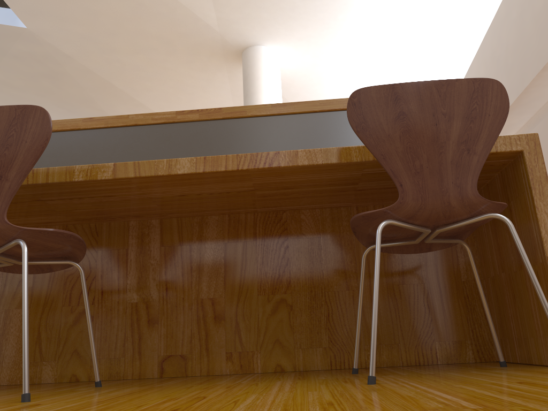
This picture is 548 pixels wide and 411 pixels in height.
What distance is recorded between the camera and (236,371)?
160 centimetres

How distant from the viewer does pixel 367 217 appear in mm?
1163

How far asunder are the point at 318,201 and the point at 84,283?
2.59ft

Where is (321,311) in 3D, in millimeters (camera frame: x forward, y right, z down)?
(1635, 163, 364)

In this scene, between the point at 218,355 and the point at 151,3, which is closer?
the point at 218,355

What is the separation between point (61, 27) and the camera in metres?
5.18

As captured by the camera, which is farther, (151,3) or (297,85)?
(297,85)

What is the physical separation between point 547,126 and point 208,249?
6.59 feet

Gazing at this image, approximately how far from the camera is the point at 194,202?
158cm

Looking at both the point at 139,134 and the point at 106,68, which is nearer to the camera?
the point at 139,134

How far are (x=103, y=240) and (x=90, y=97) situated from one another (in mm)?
5724

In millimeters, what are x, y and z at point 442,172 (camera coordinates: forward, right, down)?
(1119, 398, -78)

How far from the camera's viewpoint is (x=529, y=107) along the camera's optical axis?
3032 millimetres

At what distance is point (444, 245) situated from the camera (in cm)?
138

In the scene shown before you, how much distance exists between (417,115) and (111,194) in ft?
3.04

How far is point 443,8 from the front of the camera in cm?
448

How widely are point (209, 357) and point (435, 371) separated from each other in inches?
29.2

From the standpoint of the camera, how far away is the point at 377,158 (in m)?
1.14

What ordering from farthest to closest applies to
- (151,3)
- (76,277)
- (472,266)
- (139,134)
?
(151,3)
(139,134)
(76,277)
(472,266)

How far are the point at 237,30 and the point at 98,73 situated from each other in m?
2.16

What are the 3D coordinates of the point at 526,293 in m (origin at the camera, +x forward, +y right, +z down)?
(1.32, 0.70, 0.24)

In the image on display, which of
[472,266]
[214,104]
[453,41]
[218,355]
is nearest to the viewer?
[472,266]

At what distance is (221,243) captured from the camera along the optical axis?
1725 mm
